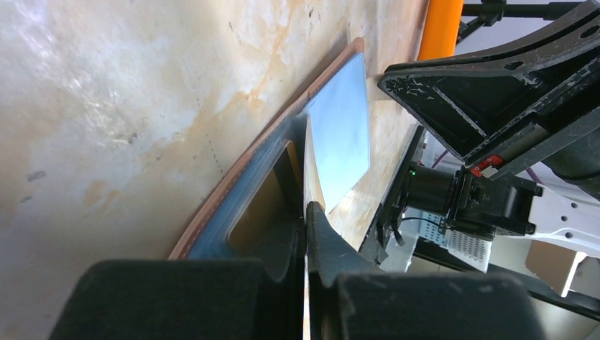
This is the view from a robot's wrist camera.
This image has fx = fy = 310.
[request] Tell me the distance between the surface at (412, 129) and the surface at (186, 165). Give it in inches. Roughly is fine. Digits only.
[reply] 16
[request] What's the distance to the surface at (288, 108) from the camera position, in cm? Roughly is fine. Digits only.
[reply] 14
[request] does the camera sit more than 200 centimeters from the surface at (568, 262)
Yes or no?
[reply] No
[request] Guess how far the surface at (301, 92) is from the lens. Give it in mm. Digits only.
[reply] 152
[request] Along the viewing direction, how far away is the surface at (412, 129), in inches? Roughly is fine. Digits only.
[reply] 18
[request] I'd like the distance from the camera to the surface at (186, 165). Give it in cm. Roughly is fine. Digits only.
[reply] 10
